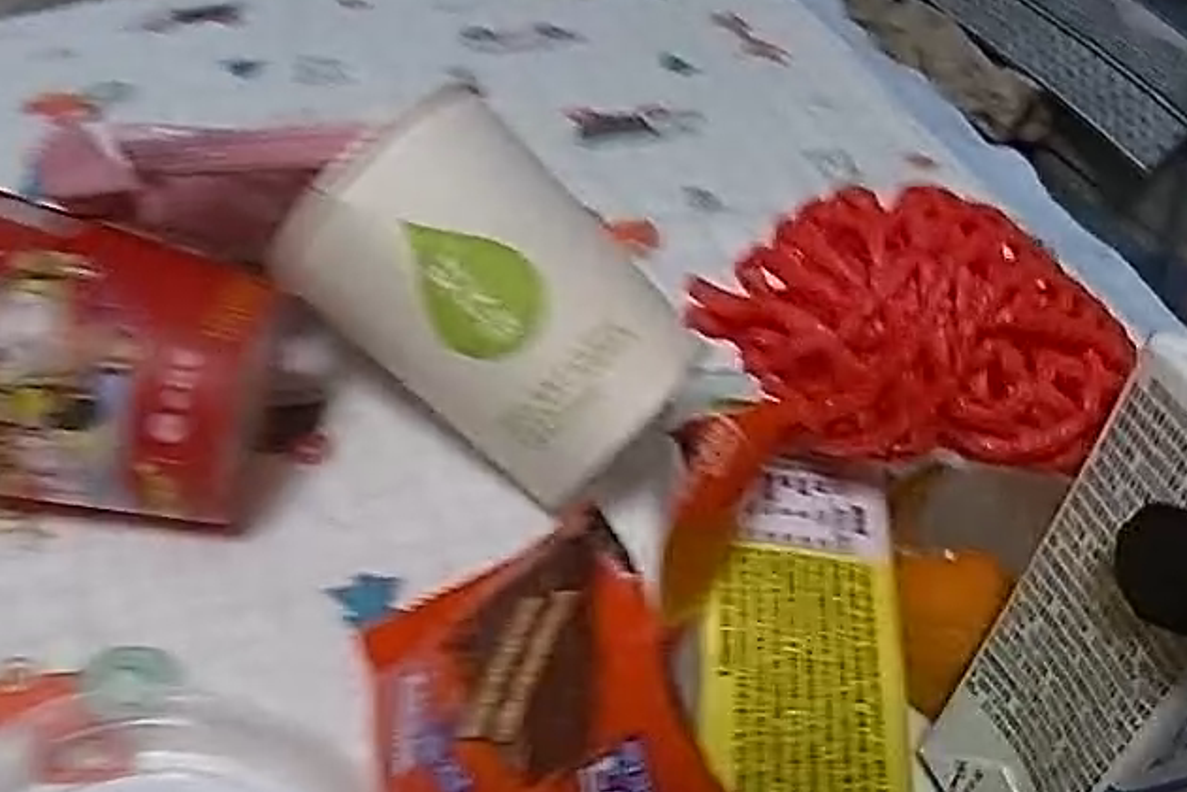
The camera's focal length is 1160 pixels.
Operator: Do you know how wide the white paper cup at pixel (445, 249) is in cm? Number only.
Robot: 5.6
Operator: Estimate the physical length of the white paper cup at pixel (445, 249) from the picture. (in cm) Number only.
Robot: 8.4
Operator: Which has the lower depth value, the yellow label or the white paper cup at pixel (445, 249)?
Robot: yellow label
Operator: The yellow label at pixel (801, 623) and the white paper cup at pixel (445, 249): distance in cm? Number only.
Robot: 10.5
